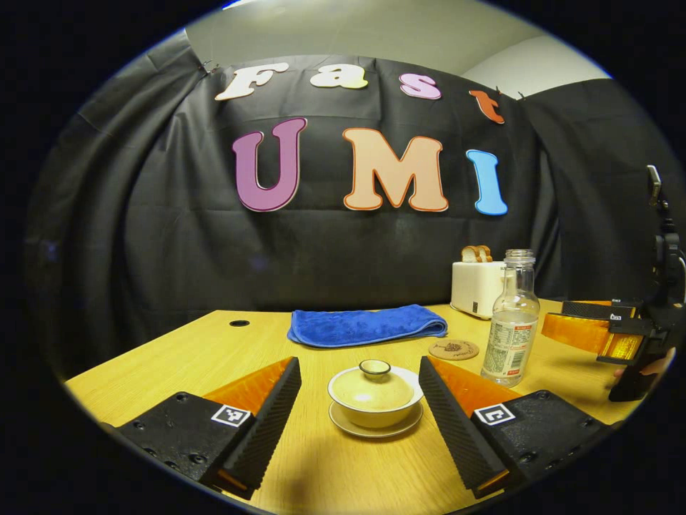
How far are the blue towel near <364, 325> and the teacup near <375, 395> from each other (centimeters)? 31.5 centimeters
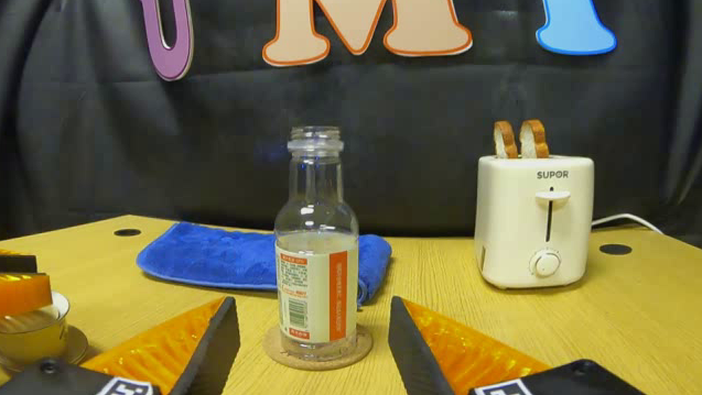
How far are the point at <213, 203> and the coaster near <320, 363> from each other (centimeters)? 53.4 centimeters
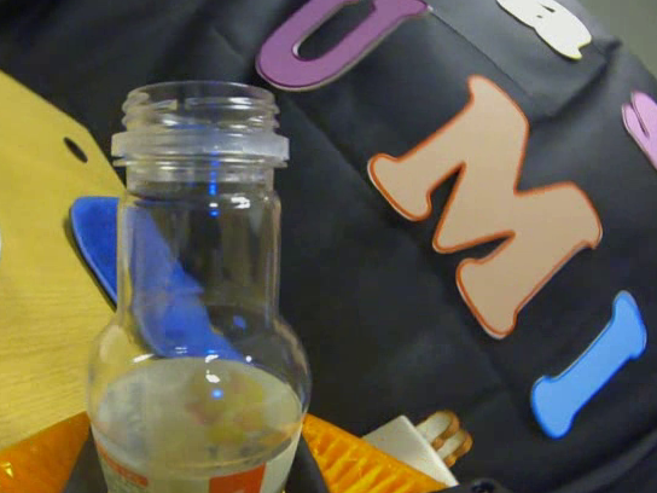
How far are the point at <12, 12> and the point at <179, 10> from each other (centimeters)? 33.6 centimeters
